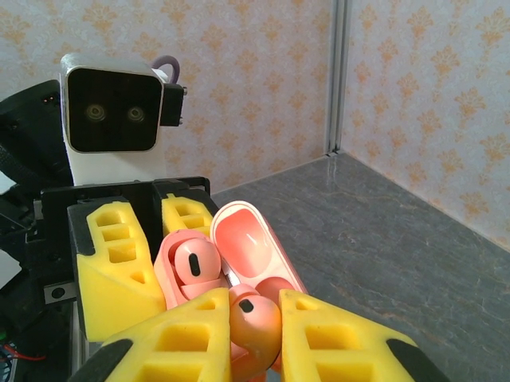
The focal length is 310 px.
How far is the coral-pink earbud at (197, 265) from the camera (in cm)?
10.3
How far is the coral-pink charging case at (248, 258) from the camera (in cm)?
10.9
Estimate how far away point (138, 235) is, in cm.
12.9
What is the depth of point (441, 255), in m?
0.561
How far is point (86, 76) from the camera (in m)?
0.133
